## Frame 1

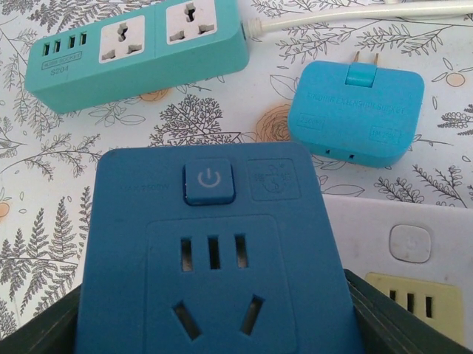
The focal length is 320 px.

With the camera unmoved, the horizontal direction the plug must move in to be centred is left.
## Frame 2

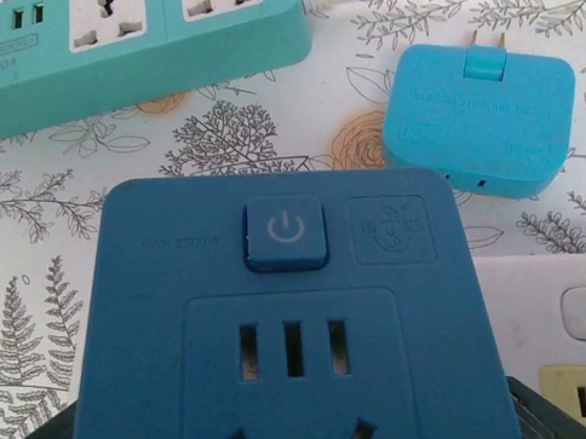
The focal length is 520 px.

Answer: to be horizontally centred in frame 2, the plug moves left.
